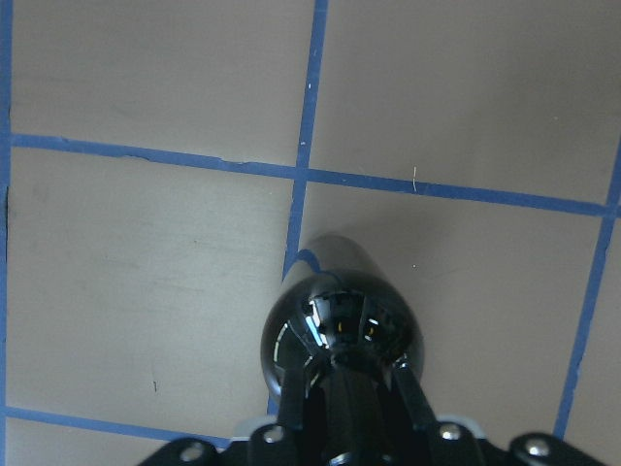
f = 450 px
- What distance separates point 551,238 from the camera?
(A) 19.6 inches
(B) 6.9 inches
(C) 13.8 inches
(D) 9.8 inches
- C
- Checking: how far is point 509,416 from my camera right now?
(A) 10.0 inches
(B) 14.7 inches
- B
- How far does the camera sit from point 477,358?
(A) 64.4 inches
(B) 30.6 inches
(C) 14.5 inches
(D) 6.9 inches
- C
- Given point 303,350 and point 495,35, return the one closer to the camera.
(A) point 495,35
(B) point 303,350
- B
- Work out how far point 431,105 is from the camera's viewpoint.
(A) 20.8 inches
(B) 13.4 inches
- B
